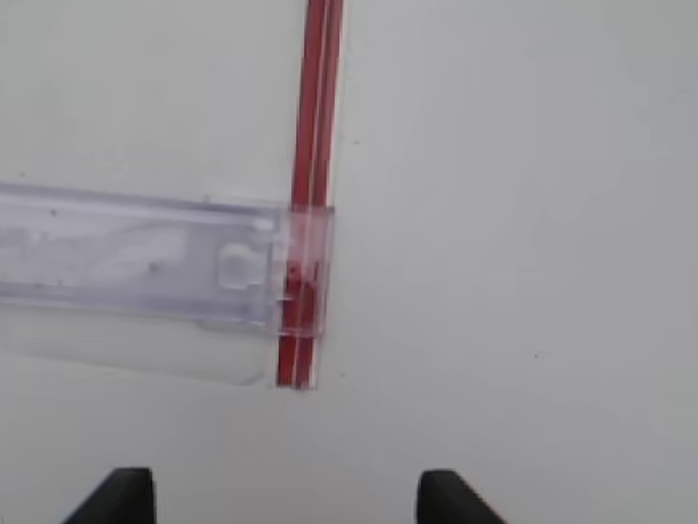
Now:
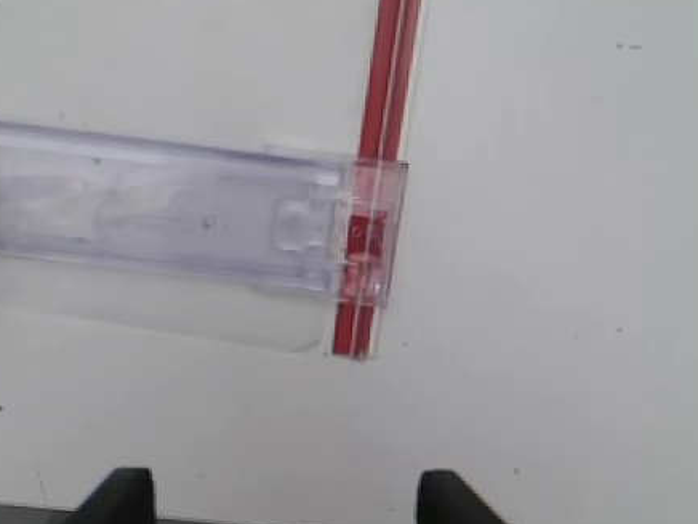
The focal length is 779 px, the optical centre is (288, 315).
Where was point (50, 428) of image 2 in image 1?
[10, 466]
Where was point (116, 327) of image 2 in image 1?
[72, 366]
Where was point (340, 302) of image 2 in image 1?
[281, 335]
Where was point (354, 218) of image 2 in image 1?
[290, 259]
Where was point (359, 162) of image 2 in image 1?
[292, 208]
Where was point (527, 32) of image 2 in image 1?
[433, 92]
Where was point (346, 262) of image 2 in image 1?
[285, 298]
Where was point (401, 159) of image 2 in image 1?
[329, 204]
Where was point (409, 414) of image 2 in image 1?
[350, 440]
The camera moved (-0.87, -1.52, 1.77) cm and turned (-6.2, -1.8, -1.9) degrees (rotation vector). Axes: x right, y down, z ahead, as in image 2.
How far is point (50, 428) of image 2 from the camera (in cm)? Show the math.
In image 1: (10, 466)
Lens distortion: small
With the camera's turn undone = (10, 466) rotated by (6.2, 1.8, 1.9) degrees = (38, 370)
Disparity in y = 370 - 428 = -58 px
Pixels from centre = 370 - 315 = 55 px
Depth = (focal length * move down - pixels from centre * move ahead) / disparity = (779 * (-1.52) - 55 * 1.77) / (-58) = (-1184.08 - 97.35) / (-58) = -1281.43 / (-58) = 22.1 cm
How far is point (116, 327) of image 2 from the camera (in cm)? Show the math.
In image 1: (72, 366)
Lens distortion: small
With the camera's turn undone = (72, 366) rotated by (6.2, 1.8, 1.9) degrees = (98, 275)
Disparity in y = 275 - 327 = -52 px
Pixels from centre = 275 - 315 = -40 px
Depth = (focal length * move down - pixels from centre * move ahead) / disparity = (779 * (-1.52) - (-40) * 1.77) / (-52) = (-1184.08 - (-70.8)) / (-52) = -1113.28 / (-52) = 21.4 cm
